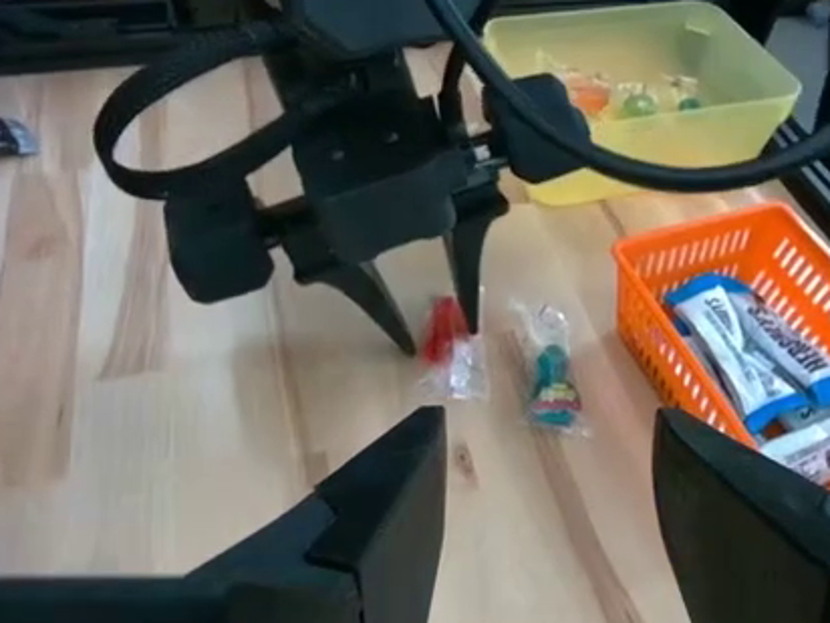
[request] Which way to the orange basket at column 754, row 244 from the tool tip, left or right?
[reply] Right.
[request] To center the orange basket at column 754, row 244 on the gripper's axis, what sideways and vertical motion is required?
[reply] Right 13.1cm / down 2.8cm.
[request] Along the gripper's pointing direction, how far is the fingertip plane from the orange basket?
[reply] 27.1cm.
